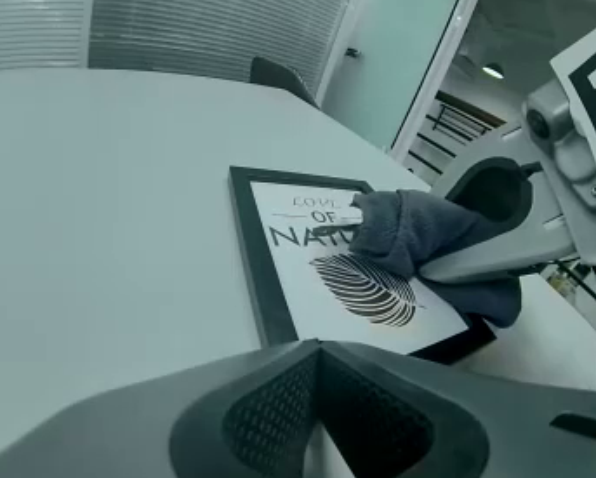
**i need the depth for the spot at pixel (x=360, y=127)**
around 211.8 centimeters

**whats closer to the camera the spot at pixel (x=367, y=117) or the spot at pixel (x=443, y=351)**
the spot at pixel (x=443, y=351)

**At what distance from the camera does the cloth appear?**
around 14.5 centimeters

